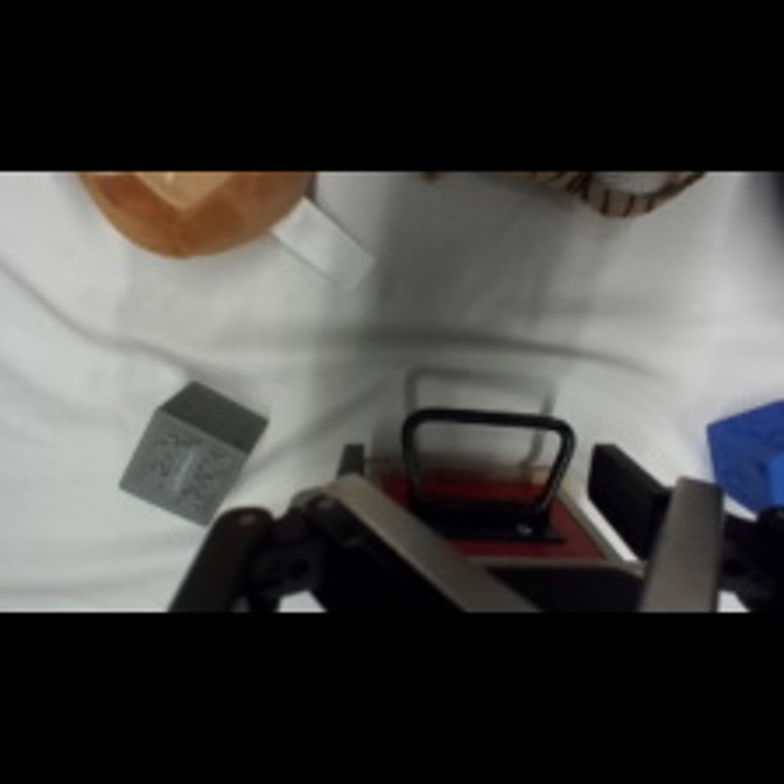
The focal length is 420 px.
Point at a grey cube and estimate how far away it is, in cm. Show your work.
Position in the image: (197, 446)
Opposite edges: (165, 510), (221, 397)
Apparent span = √((221 - 165)² + (510 - 397)²) = 126 px
True span ≈ 7.5 cm
Distance = focal length · true span / apparent span = 420 · 7.5 / 126 = 25.0 cm
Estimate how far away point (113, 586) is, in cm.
32.4
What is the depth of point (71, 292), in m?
0.26
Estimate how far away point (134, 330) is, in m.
0.27
